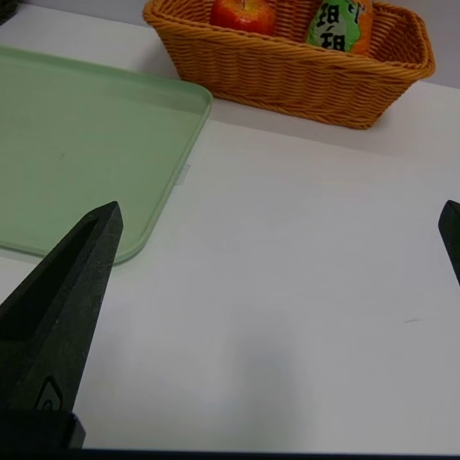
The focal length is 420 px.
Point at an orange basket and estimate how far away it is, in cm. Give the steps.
Location: (332, 87)
Edge pixels: (170, 57), (434, 68)
Apparent size = √((434 - 170)² + (68 - 57)²) = 264 px
Real size ≈ 26.4 cm
Depth = focal length · real size / apparent size = 420 · 26.4 / 264 = 42.0 cm
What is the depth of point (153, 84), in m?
0.464
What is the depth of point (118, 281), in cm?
28.2
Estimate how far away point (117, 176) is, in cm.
35.4
